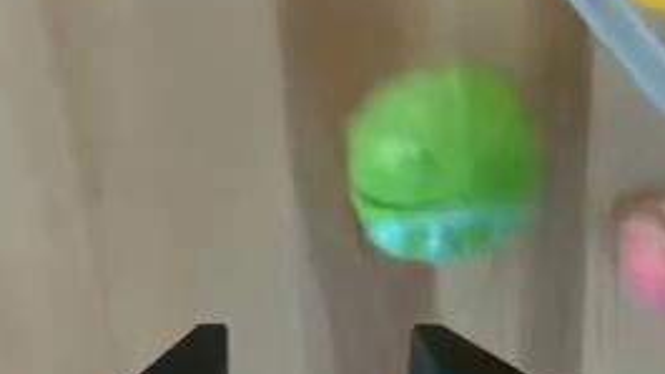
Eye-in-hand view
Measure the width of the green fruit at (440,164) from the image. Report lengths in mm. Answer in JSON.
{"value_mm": 49}

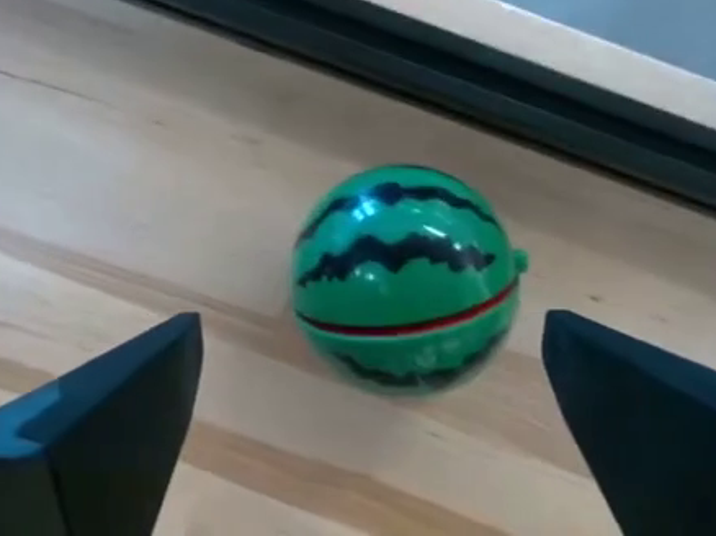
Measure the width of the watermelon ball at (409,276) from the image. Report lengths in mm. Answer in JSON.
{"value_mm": 55}

